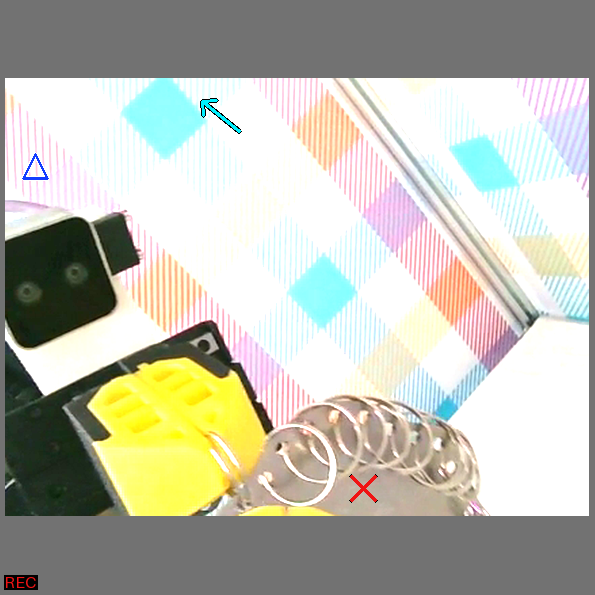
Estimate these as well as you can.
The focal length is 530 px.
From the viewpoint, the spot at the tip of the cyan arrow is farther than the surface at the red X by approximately 62.8 centimeters.
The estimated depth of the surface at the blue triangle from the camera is 71.1 centimeters.
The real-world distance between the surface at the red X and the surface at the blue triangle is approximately 71.0 centimeters.
